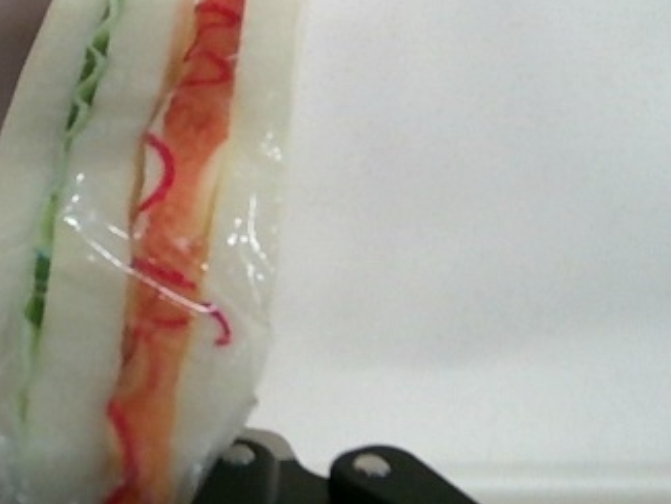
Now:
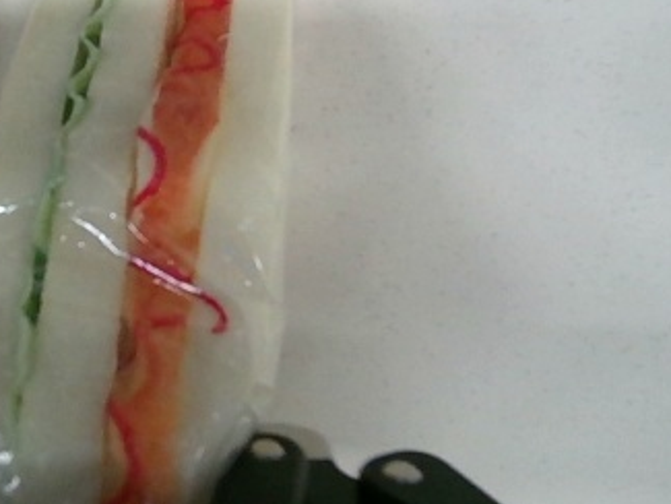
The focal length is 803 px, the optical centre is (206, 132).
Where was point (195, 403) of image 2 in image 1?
moved
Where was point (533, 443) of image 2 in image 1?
[476, 248]
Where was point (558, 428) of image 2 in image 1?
[491, 236]
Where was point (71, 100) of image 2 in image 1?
moved
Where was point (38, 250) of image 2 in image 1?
moved
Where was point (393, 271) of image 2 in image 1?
[379, 143]
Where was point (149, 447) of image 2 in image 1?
moved
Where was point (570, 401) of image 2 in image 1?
[497, 218]
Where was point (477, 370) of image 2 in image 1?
[437, 203]
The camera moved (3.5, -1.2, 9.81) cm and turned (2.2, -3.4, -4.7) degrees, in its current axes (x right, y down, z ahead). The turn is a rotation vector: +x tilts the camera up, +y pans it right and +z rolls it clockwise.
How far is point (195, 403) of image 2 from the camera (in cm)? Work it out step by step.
Same point in image 1: it moved, so can't triangulate
Depth by eye: about 12.3 cm
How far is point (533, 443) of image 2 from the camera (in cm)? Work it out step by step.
Same point in image 1: (476, 248)
Lens distortion: small
Corrected for the turn = (476, 248) rotated by (-2.2, 3.4, 4.7) degrees = (520, 307)
Disparity in y = 307 - 443 = -136 px
Pixels from centre = 307 - 132 = 175 px
Depth = (focal length * move down - pixels from centre * move ahead) / disparity = (803 * (-1.2) - 175 * 9.81) / (-136) = (-963.6 - 1716.75) / (-136) = -2680.35 / (-136) = 19.7 cm
